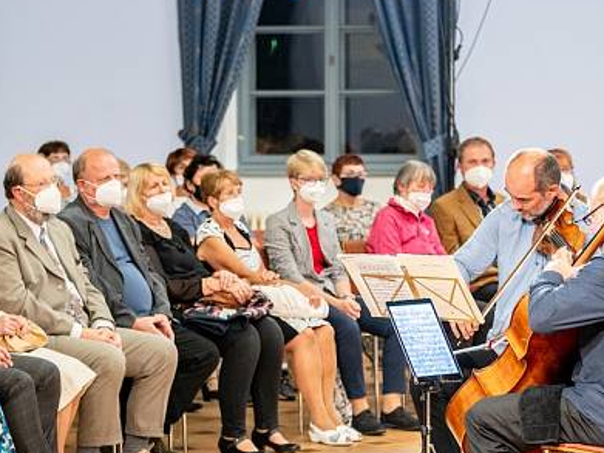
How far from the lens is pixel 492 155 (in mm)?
8577

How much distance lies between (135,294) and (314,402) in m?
1.07

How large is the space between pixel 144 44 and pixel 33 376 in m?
5.45

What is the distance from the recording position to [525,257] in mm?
5440

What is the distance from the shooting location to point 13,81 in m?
11.2

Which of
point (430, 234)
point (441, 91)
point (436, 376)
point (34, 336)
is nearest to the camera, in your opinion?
point (436, 376)

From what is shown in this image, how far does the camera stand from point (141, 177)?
7422mm

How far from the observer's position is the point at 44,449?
5741 millimetres

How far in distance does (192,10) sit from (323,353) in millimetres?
3914

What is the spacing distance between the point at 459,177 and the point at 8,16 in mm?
3165

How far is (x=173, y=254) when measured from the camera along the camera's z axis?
7.50m

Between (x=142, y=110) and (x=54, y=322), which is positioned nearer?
(x=54, y=322)

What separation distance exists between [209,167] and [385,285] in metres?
2.88

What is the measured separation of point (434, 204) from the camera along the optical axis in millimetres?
8782

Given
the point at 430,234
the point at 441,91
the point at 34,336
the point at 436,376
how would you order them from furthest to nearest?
1. the point at 441,91
2. the point at 430,234
3. the point at 34,336
4. the point at 436,376

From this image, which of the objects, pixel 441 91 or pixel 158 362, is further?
pixel 441 91

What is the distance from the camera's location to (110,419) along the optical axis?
21.5 ft

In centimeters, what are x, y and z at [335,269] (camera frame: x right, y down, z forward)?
(17, 21, 829)

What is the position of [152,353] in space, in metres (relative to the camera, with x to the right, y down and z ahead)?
(-0.61, 0.51, 6.82)

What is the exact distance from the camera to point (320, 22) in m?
11.6

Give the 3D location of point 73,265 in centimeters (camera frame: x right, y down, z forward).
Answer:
(-92, 16, 677)

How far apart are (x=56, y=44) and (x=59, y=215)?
4.28 metres
